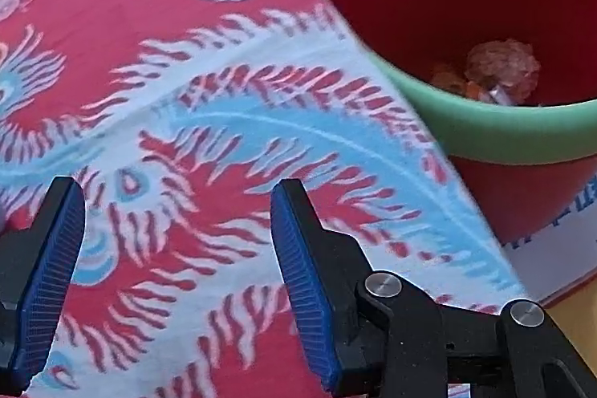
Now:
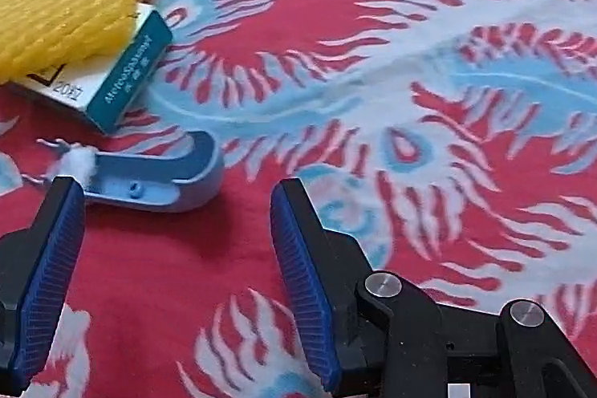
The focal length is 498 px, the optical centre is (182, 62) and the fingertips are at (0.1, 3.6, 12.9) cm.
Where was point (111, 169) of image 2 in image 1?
out of view
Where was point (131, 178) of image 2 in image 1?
out of view
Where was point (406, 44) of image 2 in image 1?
[140, 99]
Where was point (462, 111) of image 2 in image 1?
[174, 150]
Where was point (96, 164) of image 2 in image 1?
out of view
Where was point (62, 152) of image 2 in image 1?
out of view
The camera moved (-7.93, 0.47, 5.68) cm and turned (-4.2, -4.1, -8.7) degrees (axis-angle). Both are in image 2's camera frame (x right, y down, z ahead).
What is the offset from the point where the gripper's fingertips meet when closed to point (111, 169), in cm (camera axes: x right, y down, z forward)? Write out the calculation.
In image 1: out of view, so can't triangulate
Depth: about 16.0 cm
Right of the camera = (x - centre x) * depth / focal length = (111 - 182) * 16.0 / 498 = -2.3 cm
Down from the camera = (y - centre y) * depth / focal length = (169 - 62) * 16.0 / 498 = 3.4 cm
From the fingertips = (right, down, depth) - fingertips = (-2.3, 3.4, 16.0) - (0.1, 3.6, 12.9) = (-2.4, -0.2, 3.1) cm
Is that point where the fingertips would close? no
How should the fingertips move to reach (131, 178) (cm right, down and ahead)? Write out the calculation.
In image 1: out of view, so can't triangulate
Depth: about 15.5 cm
Right of the camera = (x - centre x) * depth / focal length = (131 - 182) * 15.5 / 498 = -1.6 cm
Down from the camera = (y - centre y) * depth / focal length = (178 - 62) * 15.5 / 498 = 3.6 cm
From the fingertips = (right, down, depth) - fingertips = (-1.6, 3.6, 15.5) - (0.1, 3.6, 12.9) = (-1.7, 0.0, 2.6) cm
Is that point where the fingertips would close? no
